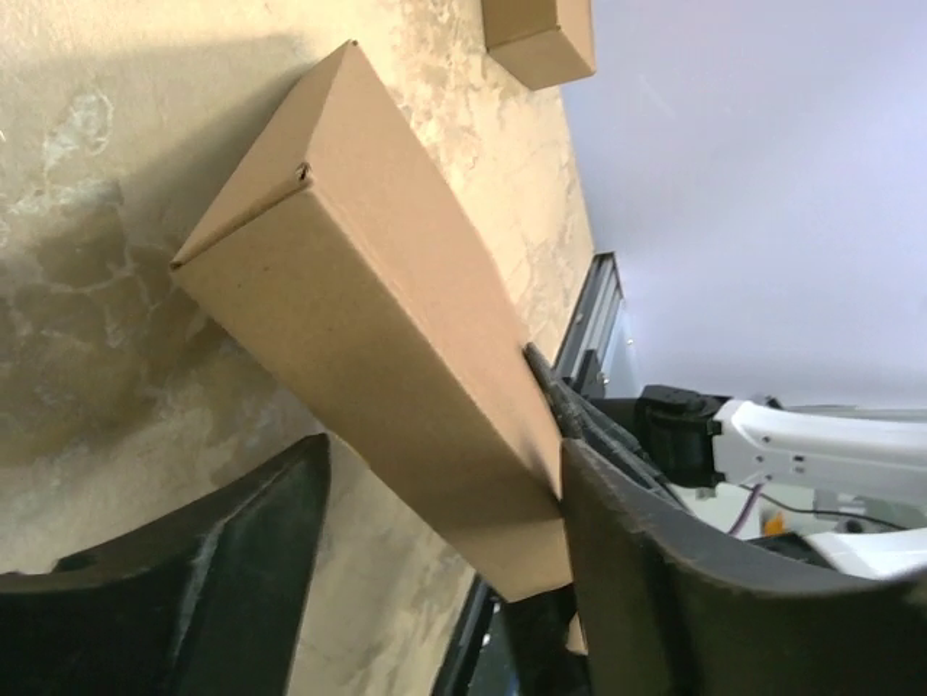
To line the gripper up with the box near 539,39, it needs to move 6.3 centimeters to the right.
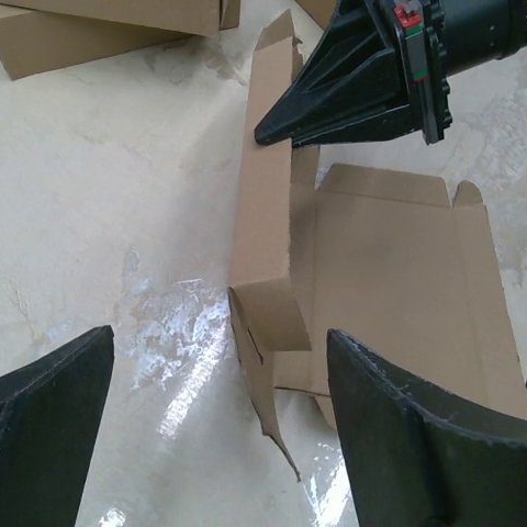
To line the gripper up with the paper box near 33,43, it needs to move 19.5 centimeters to the left.
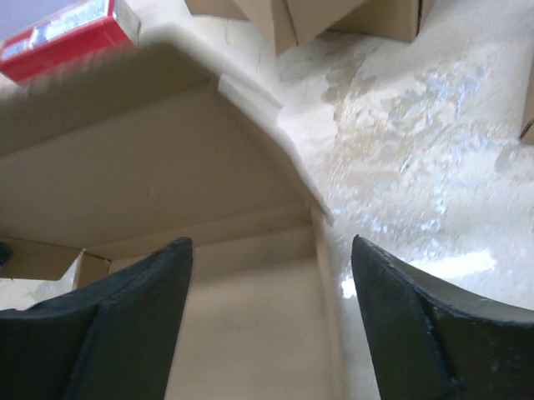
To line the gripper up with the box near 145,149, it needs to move 5.7 centimeters to the left.
